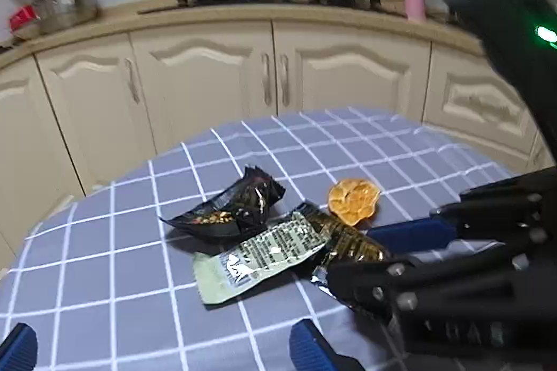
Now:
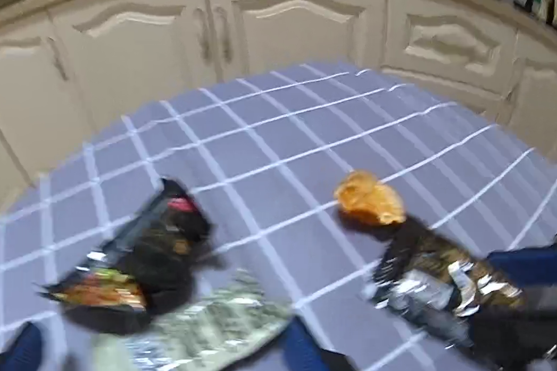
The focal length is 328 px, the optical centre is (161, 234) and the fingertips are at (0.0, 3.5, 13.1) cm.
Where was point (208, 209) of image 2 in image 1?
[282, 185]
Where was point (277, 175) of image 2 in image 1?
[324, 177]
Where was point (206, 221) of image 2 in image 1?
[282, 188]
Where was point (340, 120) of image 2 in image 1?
[373, 148]
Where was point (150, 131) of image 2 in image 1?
[233, 140]
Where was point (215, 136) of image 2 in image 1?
[282, 149]
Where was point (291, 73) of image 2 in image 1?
[340, 113]
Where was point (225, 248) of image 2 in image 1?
[285, 213]
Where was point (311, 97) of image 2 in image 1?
[353, 131]
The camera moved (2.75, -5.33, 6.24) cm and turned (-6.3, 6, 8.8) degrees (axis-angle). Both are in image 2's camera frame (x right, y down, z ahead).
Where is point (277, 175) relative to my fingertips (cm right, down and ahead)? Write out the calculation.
Match in image 1: (324, 177)
Lens distortion: too large to triangulate
Depth ~ 16.8 cm
Right of the camera ~ 6.3 cm
Down from the camera ~ -3.2 cm
From the fingertips = (right, down, depth) - fingertips = (6.3, -3.2, 16.8) - (0.0, 3.5, 13.1) = (6.3, -6.7, 3.7) cm
Between the fingers? no
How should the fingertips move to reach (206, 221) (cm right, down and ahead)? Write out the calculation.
Match in image 1: (282, 188)
Lens distortion: small
Corrected for the turn = (282, 188) rotated by (6.3, -6, -8.8) degrees = (236, 137)
Shift in y = 137 - 221 = -84 px
Pixels from centre = 137 - 234 = -97 px
Depth = (focal length * move down - pixels from centre * move ahead) / shift = (328 * (-5.33) - (-97) * 6.24) / (-84) = (-1748.24 - (-605.28)) / (-84) = -1142.96 / (-84) = 13.6 cm
Right of the camera = (x - centre x) * depth / focal length = (206 - 161) * 13.6 / 328 = 1.9 cm
Down from the camera = (y - centre y) * depth / focal length = (221 - 234) * 13.6 / 328 = -0.5 cm
From the fingertips = (right, down, depth) - fingertips = (1.9, -0.5, 13.6) - (0.0, 3.5, 13.1) = (1.9, -4.0, 0.5) cm
Between the fingers? no
